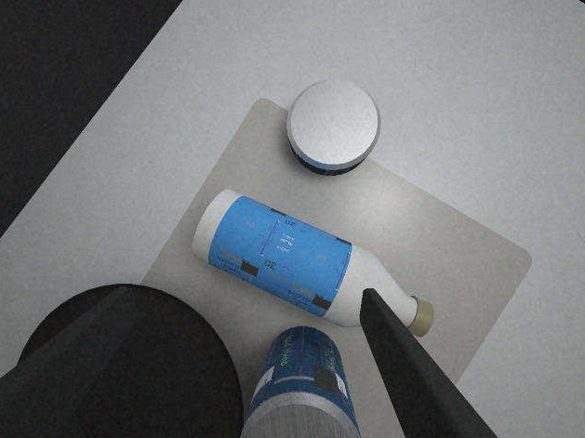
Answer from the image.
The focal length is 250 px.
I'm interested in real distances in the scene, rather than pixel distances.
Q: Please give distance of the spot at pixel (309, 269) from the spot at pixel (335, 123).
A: 13 cm
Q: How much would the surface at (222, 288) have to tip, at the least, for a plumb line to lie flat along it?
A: 90°
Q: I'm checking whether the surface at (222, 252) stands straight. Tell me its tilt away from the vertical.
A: 66°
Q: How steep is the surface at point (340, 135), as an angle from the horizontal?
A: 0°
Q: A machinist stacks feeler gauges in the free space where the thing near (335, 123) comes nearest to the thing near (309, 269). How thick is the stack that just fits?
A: 5 cm
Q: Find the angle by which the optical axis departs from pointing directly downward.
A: 4°
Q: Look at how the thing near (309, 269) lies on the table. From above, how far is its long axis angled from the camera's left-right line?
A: 24°
